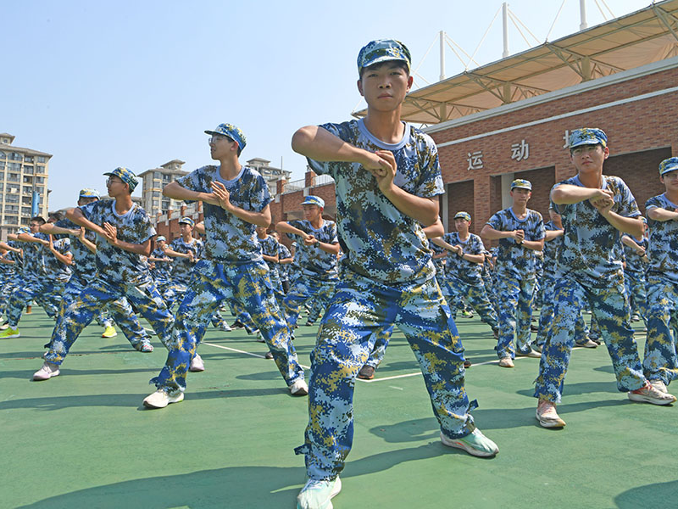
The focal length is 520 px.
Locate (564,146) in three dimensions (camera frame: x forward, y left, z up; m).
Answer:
(18.76, -7.98, 3.82)

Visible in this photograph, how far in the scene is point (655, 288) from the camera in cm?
532

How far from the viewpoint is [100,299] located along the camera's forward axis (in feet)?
18.2

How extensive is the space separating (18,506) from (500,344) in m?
5.52

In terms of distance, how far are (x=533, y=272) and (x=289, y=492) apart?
220 inches

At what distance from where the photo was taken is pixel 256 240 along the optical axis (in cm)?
489

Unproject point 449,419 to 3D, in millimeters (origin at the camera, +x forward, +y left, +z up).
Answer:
(3075, -643, -960)

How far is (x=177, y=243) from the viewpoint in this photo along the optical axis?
447 inches

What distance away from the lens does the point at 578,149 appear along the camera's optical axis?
4.03 meters

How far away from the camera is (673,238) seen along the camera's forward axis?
535 centimetres

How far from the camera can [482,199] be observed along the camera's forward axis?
2162cm

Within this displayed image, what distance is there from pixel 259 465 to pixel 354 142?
6.10 feet

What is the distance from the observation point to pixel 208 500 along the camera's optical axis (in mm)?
2453

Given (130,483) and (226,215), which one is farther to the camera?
(226,215)

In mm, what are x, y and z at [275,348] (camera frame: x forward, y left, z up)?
(4726, 571, -845)

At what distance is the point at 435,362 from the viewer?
2.93 meters

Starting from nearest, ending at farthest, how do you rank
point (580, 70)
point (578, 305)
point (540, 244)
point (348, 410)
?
point (348, 410) < point (578, 305) < point (540, 244) < point (580, 70)

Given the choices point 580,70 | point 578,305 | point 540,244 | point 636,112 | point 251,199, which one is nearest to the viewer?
point 578,305

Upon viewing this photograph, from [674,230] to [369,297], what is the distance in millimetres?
4237

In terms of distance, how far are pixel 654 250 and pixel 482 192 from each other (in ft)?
54.5

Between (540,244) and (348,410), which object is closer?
(348,410)

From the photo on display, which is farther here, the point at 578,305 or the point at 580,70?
the point at 580,70

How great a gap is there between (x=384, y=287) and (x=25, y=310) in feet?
53.5
